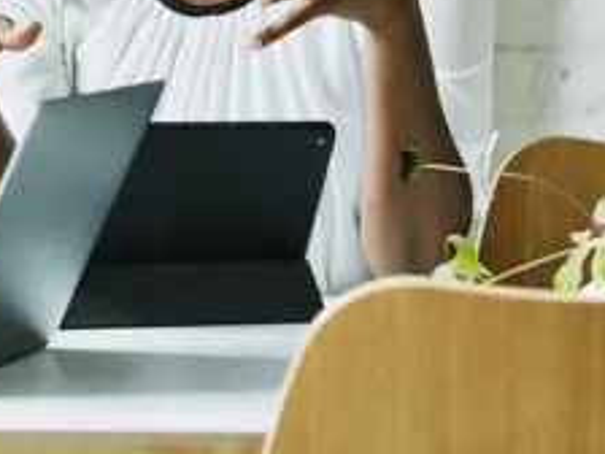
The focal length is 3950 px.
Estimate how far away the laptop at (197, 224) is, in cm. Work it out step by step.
Endpoints: (68, 306), (322, 306)
Physical span ≈ 17.7 cm
Span in the image = 322 - 68 = 254 px
Distance from the camera = focal length × physical span / span in the image = 3950 × 17.7 / 254 = 275.3 cm
